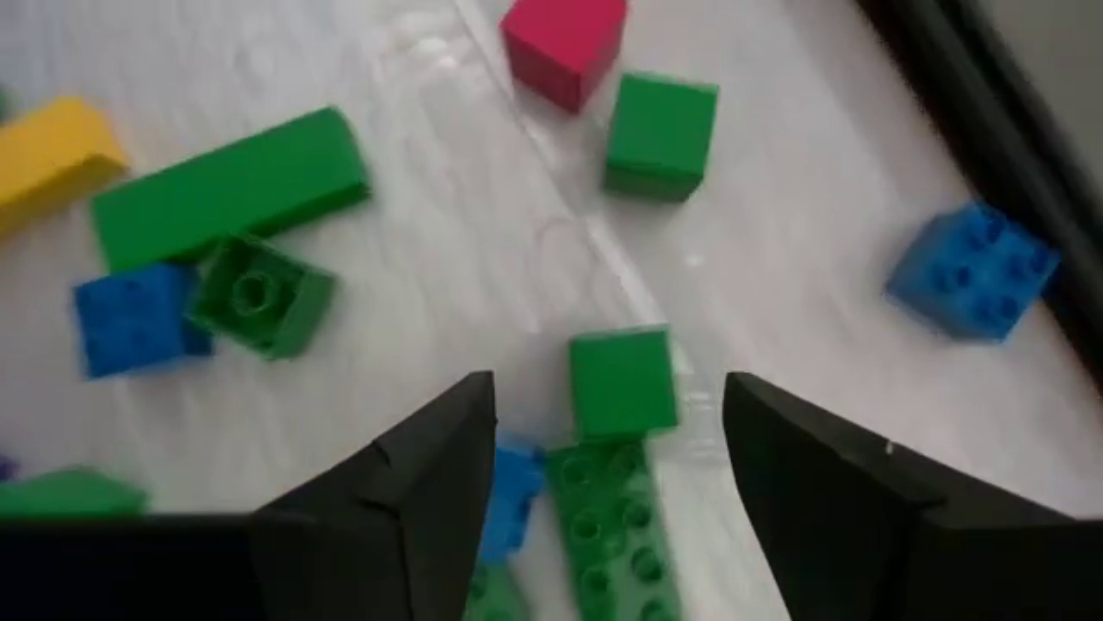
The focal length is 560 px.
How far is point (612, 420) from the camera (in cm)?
16.1
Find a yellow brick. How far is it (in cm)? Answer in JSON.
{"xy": [62, 156], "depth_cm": 19.0}
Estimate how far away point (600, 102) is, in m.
0.201
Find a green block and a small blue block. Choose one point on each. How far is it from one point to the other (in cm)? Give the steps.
Green block: at (259, 187), depth ≈ 18.5 cm
Small blue block: at (974, 269), depth ≈ 17.1 cm
Difference across the image ≈ 22.9 cm
Depth difference = 18.5 - 17.1 = 1.4 cm
Straight-line distance = sqrt(difference across the image^2 + depth difference^2) = sqrt(22.9^2 + 1.4^2) = 22.9 cm
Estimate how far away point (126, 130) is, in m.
0.207
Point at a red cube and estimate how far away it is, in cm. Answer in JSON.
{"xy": [560, 33], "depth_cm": 17.0}
